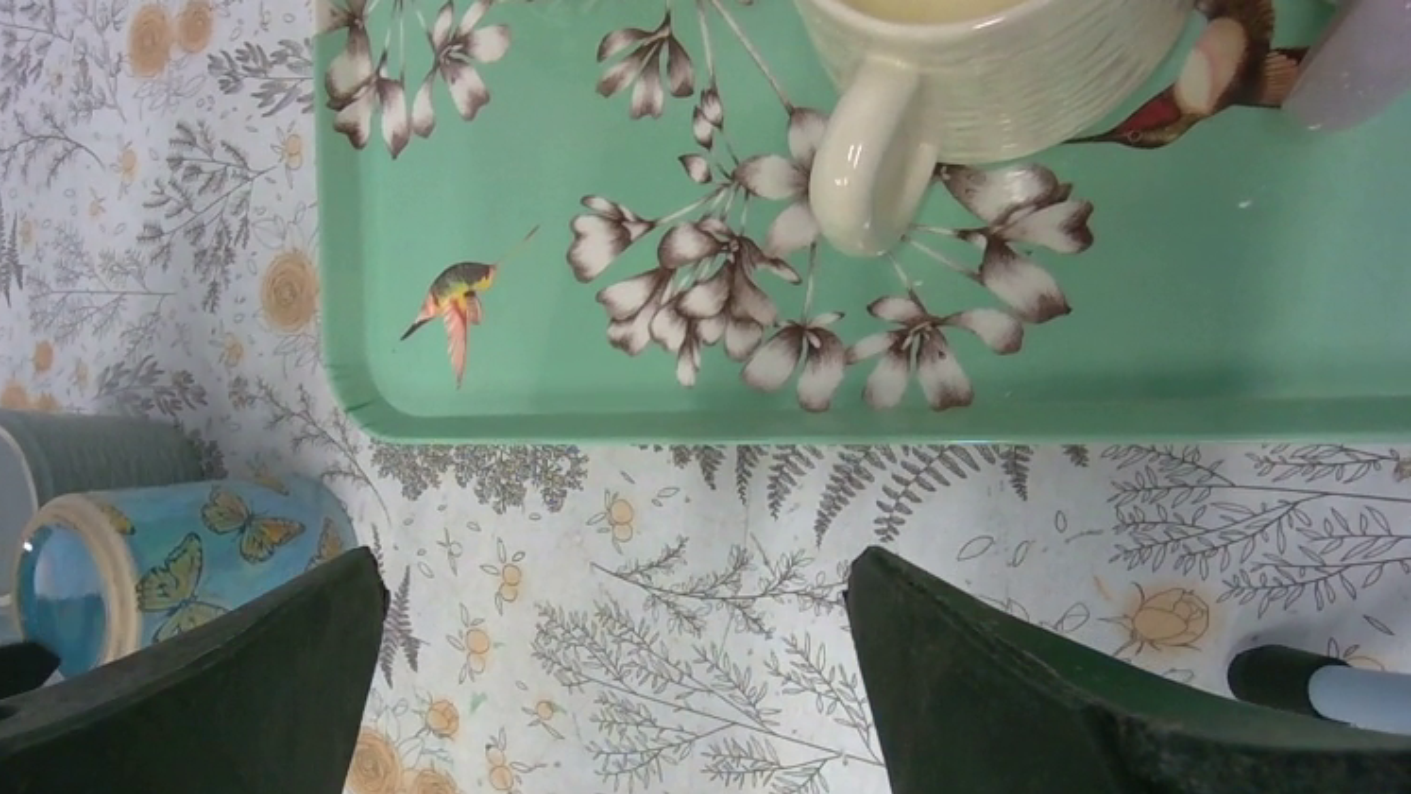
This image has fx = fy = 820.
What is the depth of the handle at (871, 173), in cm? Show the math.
True span ~ 4.7 cm
Edges: (842, 251), (911, 69)
Apparent span = sqrt((911 - 842)**2 + (251 - 69)**2) = 195 px
Distance from the camera = focal length * true span / apparent span = 820 * 4.7 / 195 = 19.8 cm
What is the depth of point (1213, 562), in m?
0.231
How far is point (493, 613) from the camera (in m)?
0.356
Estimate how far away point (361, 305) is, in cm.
37.6
